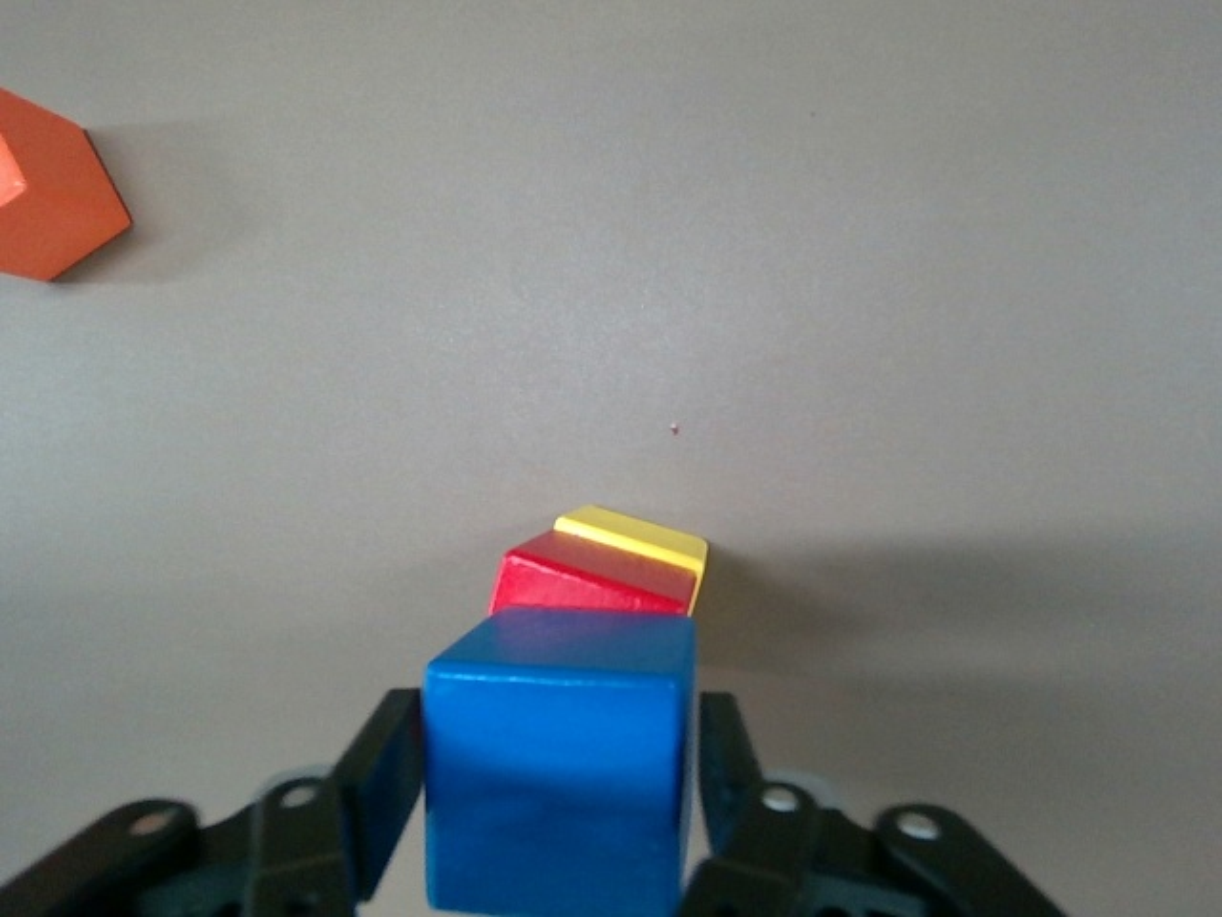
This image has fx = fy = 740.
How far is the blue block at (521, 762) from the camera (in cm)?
13.9
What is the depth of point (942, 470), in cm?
26.7
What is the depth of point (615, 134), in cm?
28.0
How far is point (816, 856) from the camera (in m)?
0.106
